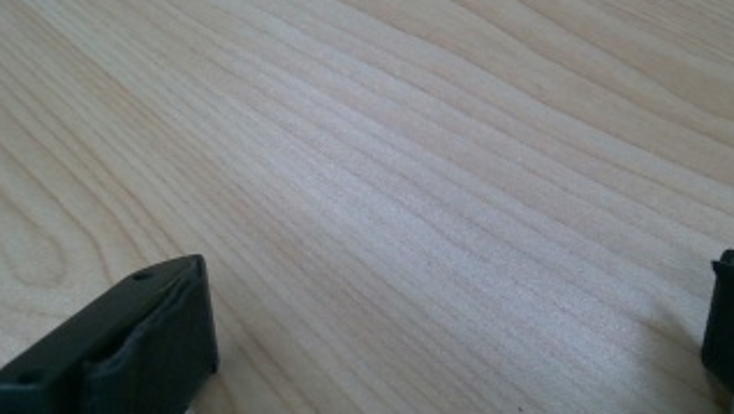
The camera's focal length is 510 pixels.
The depth of point (582, 311) is 9.8 centimeters.
In this image, the depth of point (126, 250) is roughly 11.4 centimeters.
Between point (674, 82) and point (380, 329), the one more in the foreground is point (380, 329).
Point (674, 82) and point (512, 38) are 4.3 centimeters apart.
Straight-line distance, point (3, 1) to point (380, 329): 14.7 centimeters.
Point (582, 311) and point (385, 269) sit about 4.1 centimeters from each other.
Point (385, 269) lies at roughly 10.6 centimeters from the camera.
In this image, the depth of point (3, 1) is roughly 15.8 centimeters.
